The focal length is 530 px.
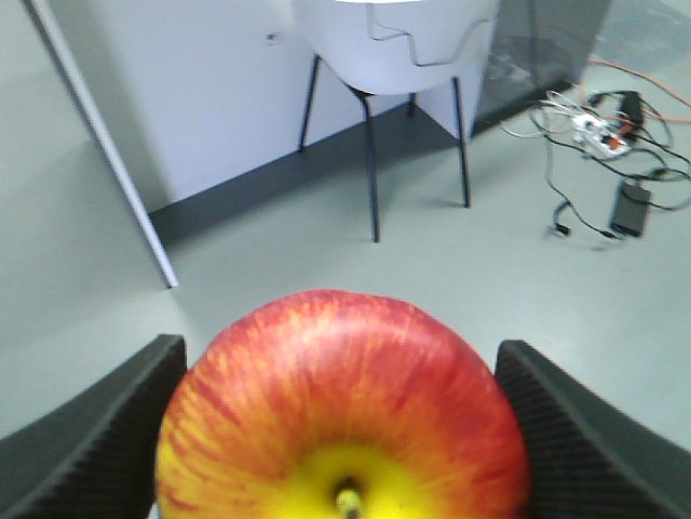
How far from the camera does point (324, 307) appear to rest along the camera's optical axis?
4.05 inches

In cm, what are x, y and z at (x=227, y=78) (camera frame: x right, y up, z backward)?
(-34.5, 48.8, -159.9)

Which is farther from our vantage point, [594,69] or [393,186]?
[594,69]

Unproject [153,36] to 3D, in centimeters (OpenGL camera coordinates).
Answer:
(-48.9, 53.3, -139.5)

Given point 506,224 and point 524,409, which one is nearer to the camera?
point 524,409

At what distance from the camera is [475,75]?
1.764 metres

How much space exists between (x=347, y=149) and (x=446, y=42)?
72.1 centimetres

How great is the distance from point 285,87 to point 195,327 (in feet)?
2.659

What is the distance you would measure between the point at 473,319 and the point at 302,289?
0.508m

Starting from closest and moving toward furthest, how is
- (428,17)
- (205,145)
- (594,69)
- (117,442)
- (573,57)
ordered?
(117,442), (428,17), (205,145), (573,57), (594,69)

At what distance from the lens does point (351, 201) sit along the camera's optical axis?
1.823 meters

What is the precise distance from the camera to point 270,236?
5.680 feet

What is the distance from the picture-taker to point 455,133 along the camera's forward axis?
2017 millimetres

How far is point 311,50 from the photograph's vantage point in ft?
5.541

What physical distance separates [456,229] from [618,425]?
1.697 metres

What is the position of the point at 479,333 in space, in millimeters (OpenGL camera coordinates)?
(387, -259, -1515)

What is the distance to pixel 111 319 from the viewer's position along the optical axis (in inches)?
60.87

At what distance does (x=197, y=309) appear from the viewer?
1564 millimetres

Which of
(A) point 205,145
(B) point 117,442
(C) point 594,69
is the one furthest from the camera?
(C) point 594,69

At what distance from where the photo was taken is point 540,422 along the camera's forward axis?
3.65 inches

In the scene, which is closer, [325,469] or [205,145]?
[325,469]

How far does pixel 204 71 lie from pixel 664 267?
1.496m

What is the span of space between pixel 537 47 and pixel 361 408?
2024mm
